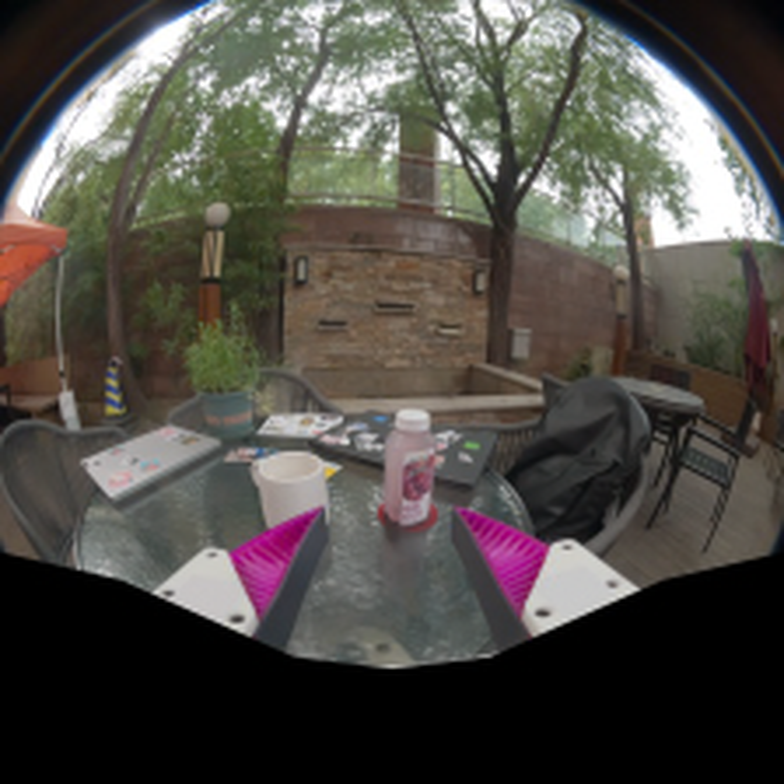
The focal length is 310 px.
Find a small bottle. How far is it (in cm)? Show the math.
Location: (411, 453)
Edges: (386, 467), (432, 467)
Span in the image = 432 - 386 = 46 px
Actual span ~ 5.5 cm
Distance = focal length * actual span / span in the image = 310 * 5.5 / 46 = 37.1 cm
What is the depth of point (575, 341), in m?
4.097
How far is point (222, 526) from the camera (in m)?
0.312
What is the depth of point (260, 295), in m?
2.924
